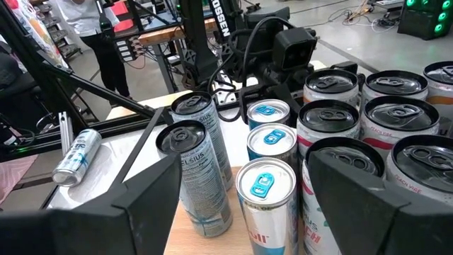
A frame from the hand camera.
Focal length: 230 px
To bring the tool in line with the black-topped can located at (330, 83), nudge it right.
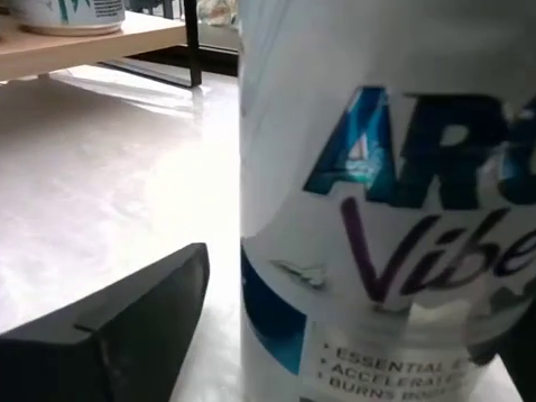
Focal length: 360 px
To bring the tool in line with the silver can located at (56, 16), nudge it left.
